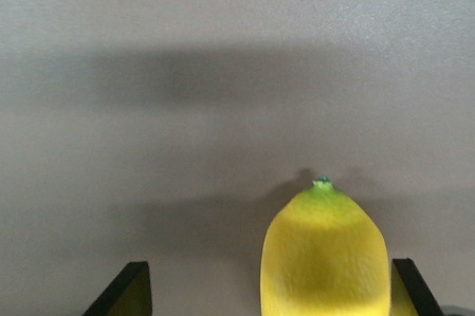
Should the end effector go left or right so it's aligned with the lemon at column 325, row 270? That's right.
